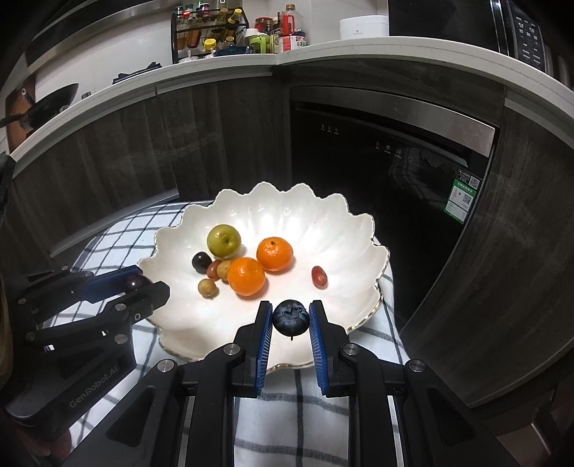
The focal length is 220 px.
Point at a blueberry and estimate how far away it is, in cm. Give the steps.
Position in the image: (290, 318)
Edges: (279, 303), (302, 333)
Size in pixels = sqrt((302 - 279)^2 + (333 - 303)^2) = 38 px
Actual size ≈ 2.1 cm
Depth = focal length * actual size / size in pixels = 220 * 2.1 / 38 = 12.2 cm
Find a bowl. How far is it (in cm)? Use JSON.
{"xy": [341, 230], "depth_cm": 29.0}
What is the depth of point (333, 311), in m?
0.23
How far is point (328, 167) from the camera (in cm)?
58.2
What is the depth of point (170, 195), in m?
0.63
